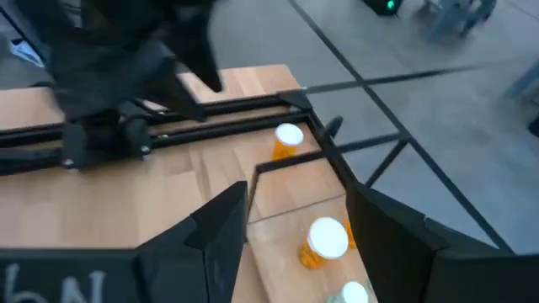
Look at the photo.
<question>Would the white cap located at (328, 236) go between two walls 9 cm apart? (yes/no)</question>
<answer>yes</answer>
